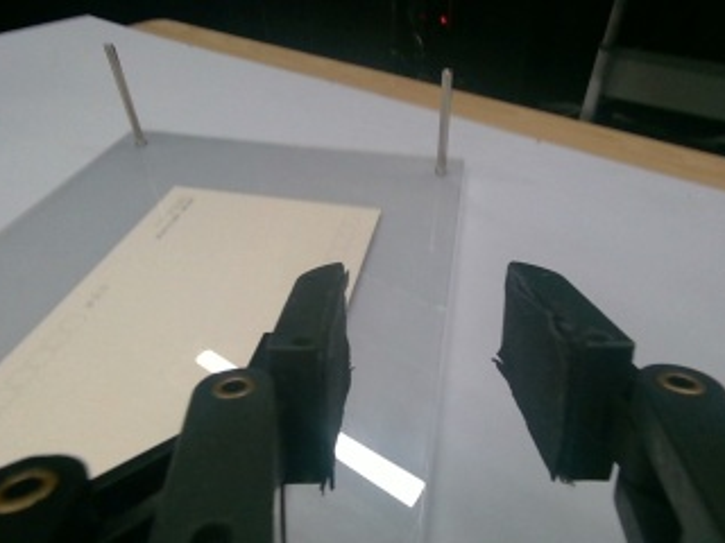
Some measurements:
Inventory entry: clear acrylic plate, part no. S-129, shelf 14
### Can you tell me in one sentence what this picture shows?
A dark two-fingered gripper is held open over a white surface, where a cream-coloured card lies on a clear sheet with two metal pins standing at its far corners.

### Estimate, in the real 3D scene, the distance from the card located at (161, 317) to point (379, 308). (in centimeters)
roughly 10.1 cm

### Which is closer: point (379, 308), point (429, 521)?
point (429, 521)

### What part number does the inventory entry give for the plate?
Part no. S-129

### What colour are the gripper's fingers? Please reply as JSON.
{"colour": "black"}

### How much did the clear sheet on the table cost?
I can't tell its price from a photo.

